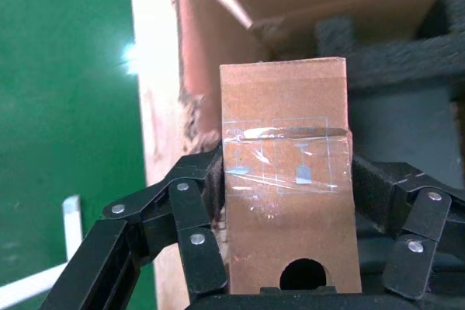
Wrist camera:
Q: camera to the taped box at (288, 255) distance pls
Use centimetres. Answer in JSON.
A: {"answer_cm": 13.7}
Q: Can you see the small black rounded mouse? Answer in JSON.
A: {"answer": false}
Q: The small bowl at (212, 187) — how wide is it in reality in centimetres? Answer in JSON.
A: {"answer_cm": null}
